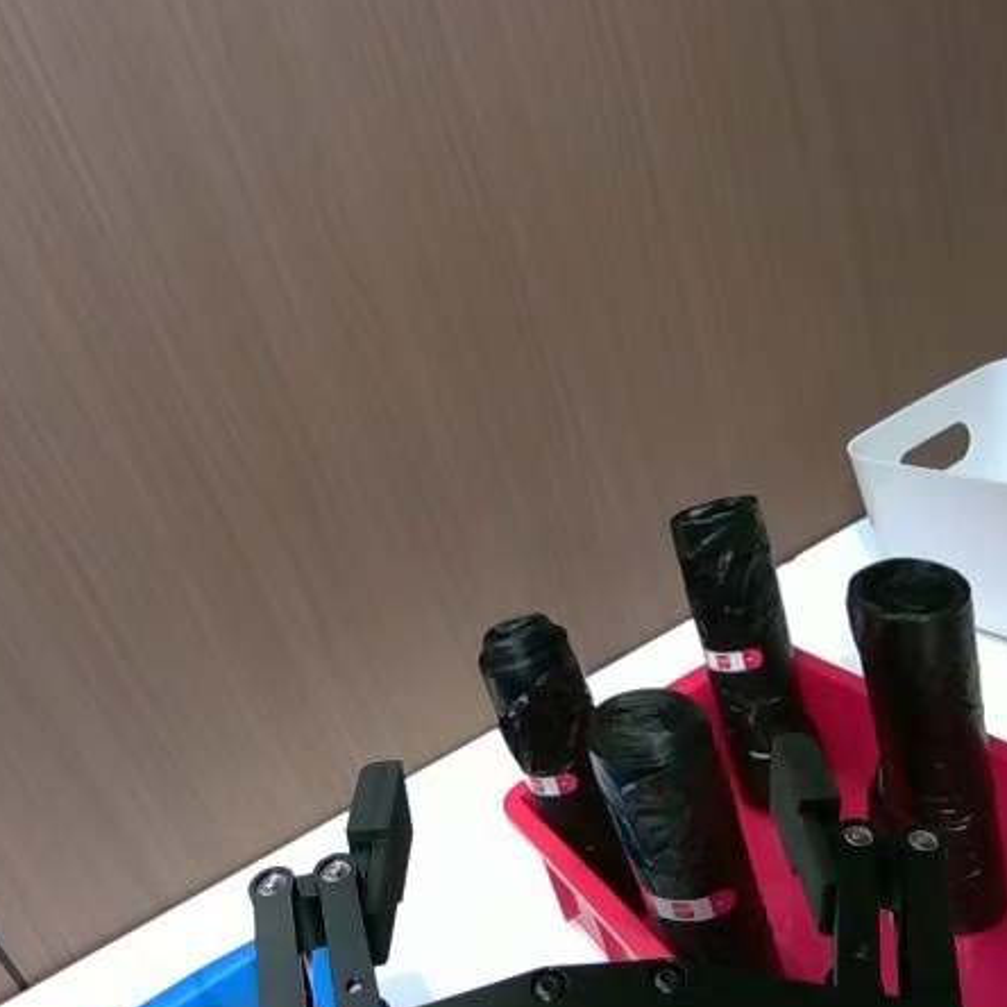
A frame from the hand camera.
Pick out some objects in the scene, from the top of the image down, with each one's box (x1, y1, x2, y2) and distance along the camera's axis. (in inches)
1. black plastic roll: [669, 494, 812, 807], 16.9 in
2. black plastic roll: [479, 615, 640, 907], 15.1 in
3. black plastic roll: [590, 689, 778, 973], 11.4 in

